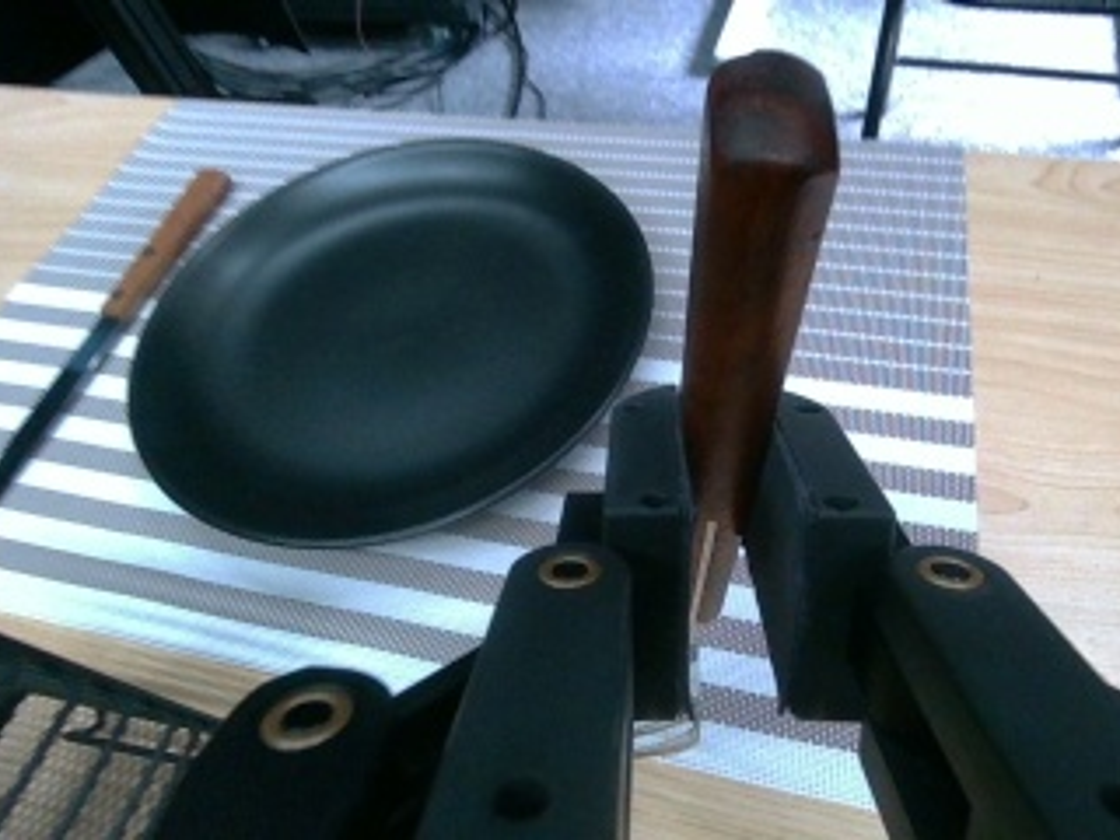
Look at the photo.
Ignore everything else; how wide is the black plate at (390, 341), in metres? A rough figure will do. 0.21
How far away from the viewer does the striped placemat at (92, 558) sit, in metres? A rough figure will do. 0.29
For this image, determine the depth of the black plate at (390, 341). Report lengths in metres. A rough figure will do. 0.32
